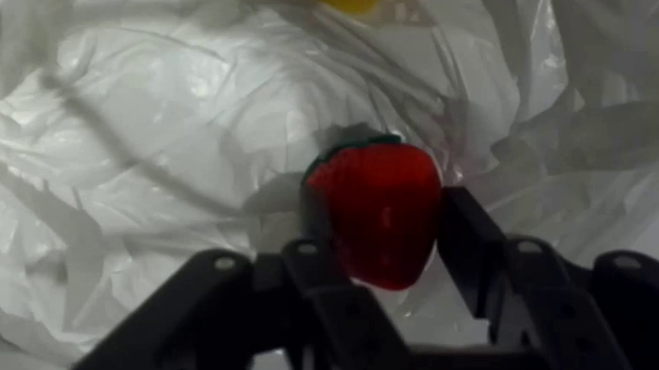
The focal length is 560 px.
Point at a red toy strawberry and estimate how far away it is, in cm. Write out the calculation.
Pixel: (385, 172)
Edges: (302, 198), (438, 220)
Span in pixels = √((438 − 302)² + (220 − 198)²) = 138 px
Actual span ≈ 3.8 cm
Depth = focal length × actual span ÷ span in pixels = 560 × 3.8 ÷ 138 = 15.4 cm
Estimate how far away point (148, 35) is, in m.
0.171
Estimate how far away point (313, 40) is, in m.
0.168
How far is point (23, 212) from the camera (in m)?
0.191
